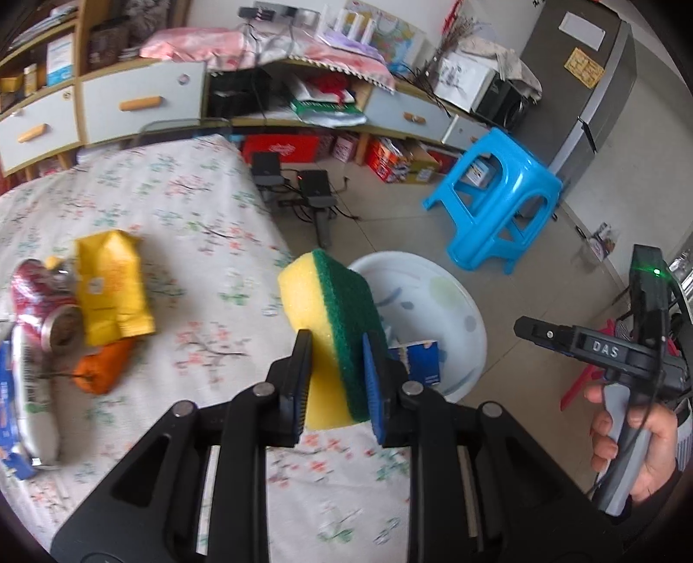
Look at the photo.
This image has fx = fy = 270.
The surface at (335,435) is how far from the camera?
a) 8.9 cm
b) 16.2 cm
b
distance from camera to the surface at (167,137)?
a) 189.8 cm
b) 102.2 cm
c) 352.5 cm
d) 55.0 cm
d
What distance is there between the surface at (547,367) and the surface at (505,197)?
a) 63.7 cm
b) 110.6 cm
a
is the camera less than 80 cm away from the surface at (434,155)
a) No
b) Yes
a
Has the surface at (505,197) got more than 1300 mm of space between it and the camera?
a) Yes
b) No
b
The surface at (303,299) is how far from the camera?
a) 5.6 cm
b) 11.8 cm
b
